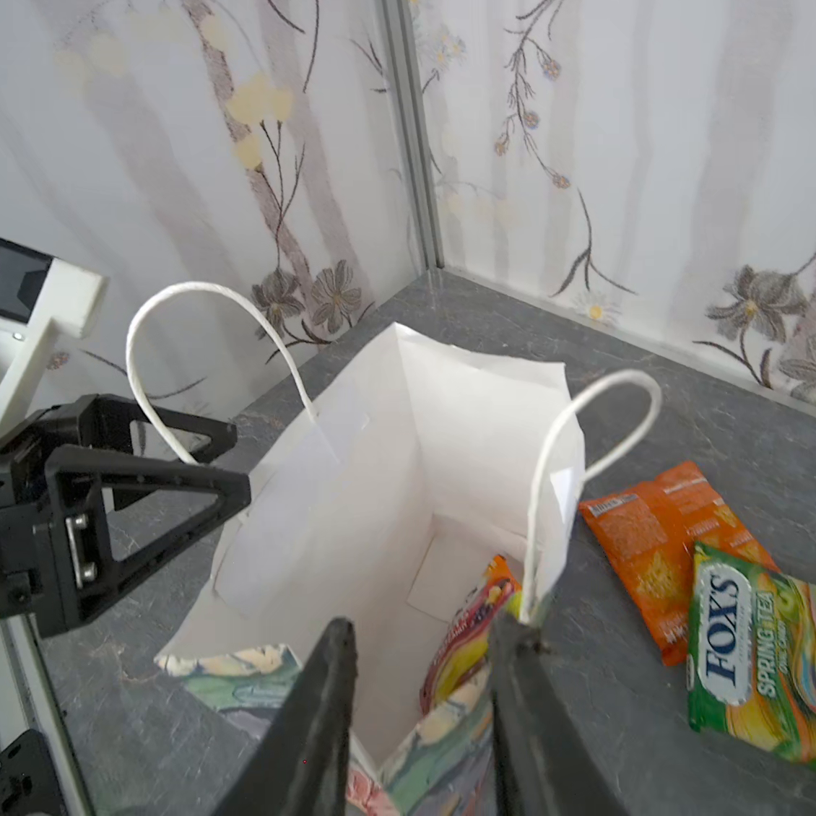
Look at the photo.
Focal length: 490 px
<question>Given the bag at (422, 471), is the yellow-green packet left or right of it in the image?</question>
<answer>Right</answer>
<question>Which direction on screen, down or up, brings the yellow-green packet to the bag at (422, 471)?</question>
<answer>Up</answer>
